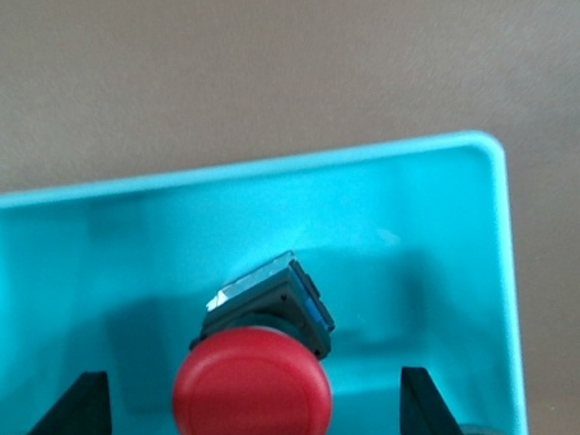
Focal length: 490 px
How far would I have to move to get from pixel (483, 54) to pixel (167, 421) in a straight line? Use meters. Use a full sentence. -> As the crow flies, pixel (483, 54) to pixel (167, 421) is 0.186 m.
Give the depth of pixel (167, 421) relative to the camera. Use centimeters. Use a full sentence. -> Looking through the camera, pixel (167, 421) is about 19.8 cm away.
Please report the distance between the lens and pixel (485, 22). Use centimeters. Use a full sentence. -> The distance between the lens and pixel (485, 22) is 17.5 cm.
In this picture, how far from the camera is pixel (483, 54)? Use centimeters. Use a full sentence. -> In camera coordinates, pixel (483, 54) has a depth of 17.7 cm.
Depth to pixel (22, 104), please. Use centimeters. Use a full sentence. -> The depth of pixel (22, 104) is 18.4 cm.
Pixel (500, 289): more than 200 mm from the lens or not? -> no
